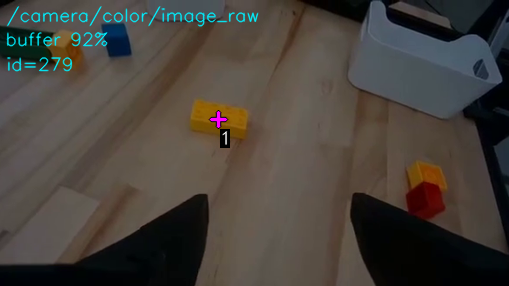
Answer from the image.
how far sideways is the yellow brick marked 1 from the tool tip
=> For the yellow brick marked 1: 5.5 cm to the left.
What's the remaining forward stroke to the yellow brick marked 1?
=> Around 22.2 cm to go.
